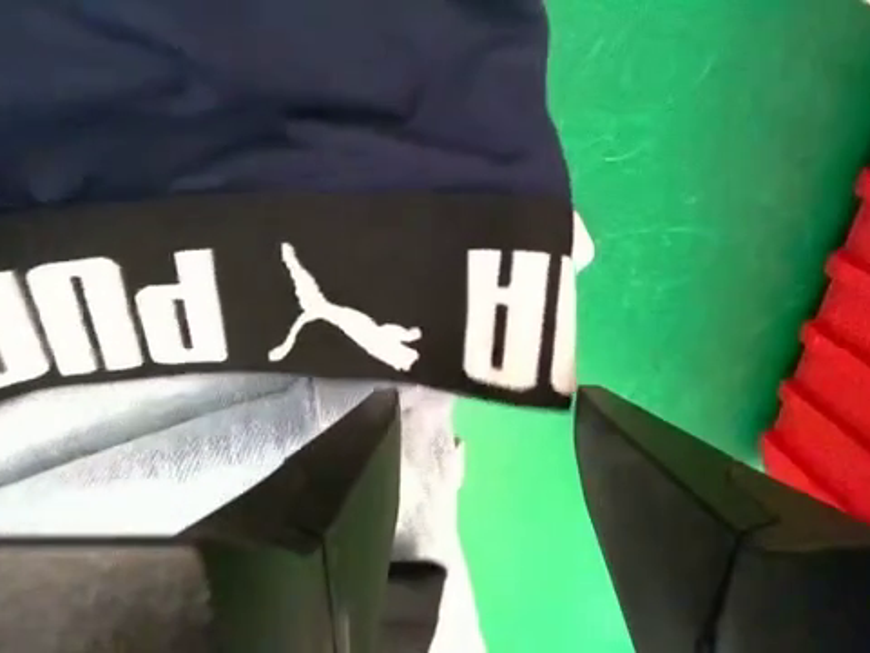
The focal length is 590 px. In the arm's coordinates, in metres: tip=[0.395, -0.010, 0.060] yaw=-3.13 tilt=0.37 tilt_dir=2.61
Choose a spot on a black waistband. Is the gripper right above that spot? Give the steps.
Black waistband: pixel (388, 323)
Where the gripper would land: (386, 270)
Offset right in the image ~ -0.006 m
Offset up in the image ~ -0.004 m
Image right, in the arm's axes = (cos(yaw), sin(yaw)) = (cos(-3.13), sin(-3.13)) = (-1.000, -0.012)
Image up, in the arm's axes = (-sin(yaw), cos(yaw)) = (0.012, -1.000)
Move = offset right * image right + offset up * image up = -0.006 * (-1.000, -0.012) + (-0.004) * (0.012, -1.000) = (0.006, 0.004) m
New position = tip + move = (0.395, -0.010) + (0.006, 0.004) = (0.401, -0.006) m
Length of the move = sqrt(0.006**2 + 0.004**2) = 0.007 m
Lined up (within 0.02 m)? 0.007 < 0.02, so yes
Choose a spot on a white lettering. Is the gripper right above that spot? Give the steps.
White lettering: pixel (191, 291)
Where the gripper would land: (386, 270)
Offset right in the image ~ -0.051 m
Offset up in the image ~ 0.008 m (measured in the arm's xy plane; from this camera angle, the point appears below the landing spot)
Image right, in the arm's axes = (cos(yaw), sin(yaw)) = (cos(-3.13), sin(-3.13)) = (-1.000, -0.012)
Image up, in the arm's axes = (-sin(yaw), cos(yaw)) = (0.012, -1.000)
Move = offset right * image right + offset up * image up = -0.051 * (-1.000, -0.012) + 0.008 * (0.012, -1.000) = (0.051, -0.007) m
New position = tip + move = (0.395, -0.010) + (0.051, -0.007) = (0.446, -0.017) m
Length of the move = sqrt(0.051**2 + (-0.007)**2) = 0.051 m
Lined up (within 0.02 m)? 0.051 >= 0.02, so no
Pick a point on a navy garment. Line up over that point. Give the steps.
Navy garment: pixel (35, 102)
Where the gripper would land: (386, 270)
Offset right in the image ~ -0.071 m
Offset up in the image ~ 0.050 m
Image right, in the arm's axes = (cos(yaw), sin(yaw)) = (cos(-3.13), sin(-3.13)) = (-1.000, -0.012)
Image up, in the arm's axes = (-sin(yaw), cos(yaw)) = (0.012, -1.000)
Move = offset right * image right + offset up * image up = -0.071 * (-1.000, -0.012) + 0.050 * (0.012, -1.000) = (0.072, -0.049) m
New position = tip + move = (0.395, -0.010) + (0.072, -0.049) = (0.467, -0.059) m
Length of the move = sqrt(0.072**2 + (-0.049)**2) = 0.087 m
Lined up to begin with (within 0.02 m)? 0.087 >= 0.02, so no
